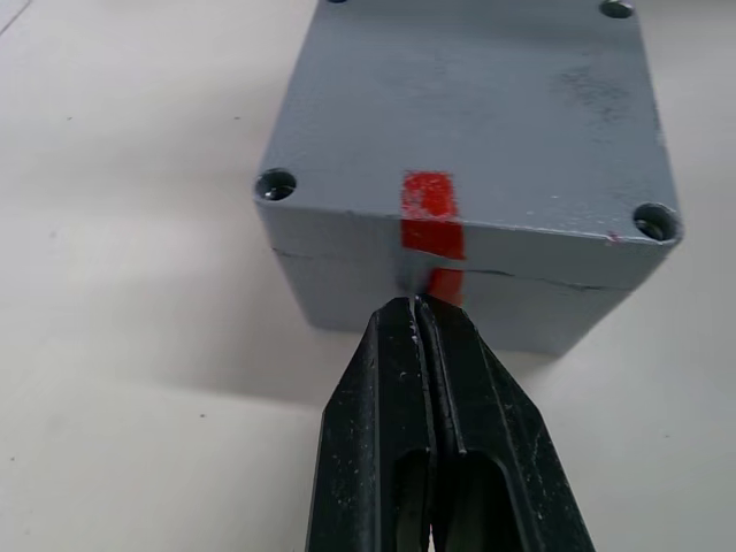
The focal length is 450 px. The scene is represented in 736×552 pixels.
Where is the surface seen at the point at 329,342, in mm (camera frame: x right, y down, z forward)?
(-11, 19, 129)

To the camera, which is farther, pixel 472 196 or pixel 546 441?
pixel 472 196

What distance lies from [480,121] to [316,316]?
0.06 m

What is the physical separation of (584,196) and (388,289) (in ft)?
0.14

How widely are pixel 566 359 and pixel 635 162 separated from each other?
0.194 feet

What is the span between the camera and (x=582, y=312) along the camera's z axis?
99 millimetres

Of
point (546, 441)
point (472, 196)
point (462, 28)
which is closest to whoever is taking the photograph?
point (546, 441)

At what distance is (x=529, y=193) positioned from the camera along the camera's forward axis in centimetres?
8.1

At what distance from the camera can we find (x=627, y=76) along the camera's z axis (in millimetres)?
97

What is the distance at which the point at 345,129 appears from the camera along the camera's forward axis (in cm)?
9.1

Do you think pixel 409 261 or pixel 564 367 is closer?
pixel 409 261

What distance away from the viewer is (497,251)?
8.4 cm

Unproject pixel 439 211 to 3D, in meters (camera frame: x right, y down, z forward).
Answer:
(0.013, -0.011, 0.080)

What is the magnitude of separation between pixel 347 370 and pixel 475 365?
21 mm

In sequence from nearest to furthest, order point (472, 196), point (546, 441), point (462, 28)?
point (546, 441)
point (472, 196)
point (462, 28)

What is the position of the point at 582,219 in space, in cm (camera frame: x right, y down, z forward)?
(3.7, -1.0, 7.8)

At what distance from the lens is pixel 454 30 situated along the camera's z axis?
0.10 meters

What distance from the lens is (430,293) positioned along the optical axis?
96 millimetres

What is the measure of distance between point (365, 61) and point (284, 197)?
0.04 m

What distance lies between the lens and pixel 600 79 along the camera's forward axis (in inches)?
3.82

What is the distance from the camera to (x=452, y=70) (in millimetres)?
99

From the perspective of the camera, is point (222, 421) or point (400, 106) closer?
point (400, 106)
